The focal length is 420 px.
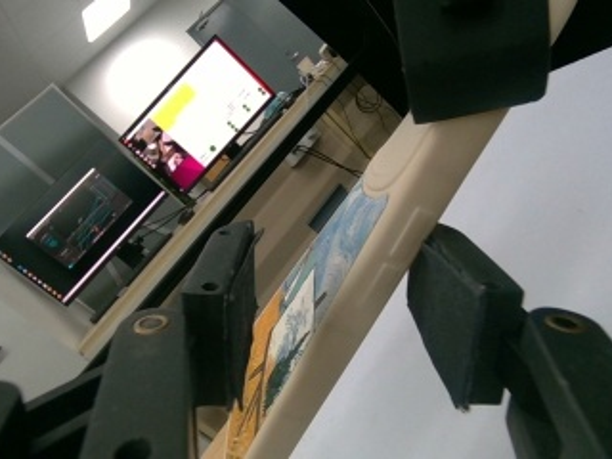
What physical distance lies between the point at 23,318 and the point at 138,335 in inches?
54.78

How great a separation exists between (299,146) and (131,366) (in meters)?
1.515

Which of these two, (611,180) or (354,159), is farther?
(354,159)

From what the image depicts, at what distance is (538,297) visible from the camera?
10.26 inches

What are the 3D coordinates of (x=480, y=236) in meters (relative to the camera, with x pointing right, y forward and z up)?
(0.145, 0.348, -0.005)

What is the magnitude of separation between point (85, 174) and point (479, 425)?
1.745 m

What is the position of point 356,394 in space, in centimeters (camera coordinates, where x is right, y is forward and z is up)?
(3.9, 32.4, -12.9)

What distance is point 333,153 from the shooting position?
1610 millimetres

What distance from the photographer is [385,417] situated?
285 millimetres

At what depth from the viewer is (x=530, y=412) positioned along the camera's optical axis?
0.068 meters

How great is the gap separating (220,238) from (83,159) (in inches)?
70.57

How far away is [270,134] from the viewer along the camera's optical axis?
1.536m

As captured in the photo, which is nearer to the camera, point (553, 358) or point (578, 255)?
point (553, 358)

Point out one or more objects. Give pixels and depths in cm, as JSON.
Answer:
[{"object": "case", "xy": [335, 287], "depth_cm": 10.5}]

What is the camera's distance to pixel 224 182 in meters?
1.534

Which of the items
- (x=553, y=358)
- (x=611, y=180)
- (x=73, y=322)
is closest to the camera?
(x=553, y=358)

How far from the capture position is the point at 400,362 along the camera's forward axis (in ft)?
1.029

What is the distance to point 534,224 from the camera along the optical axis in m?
0.310
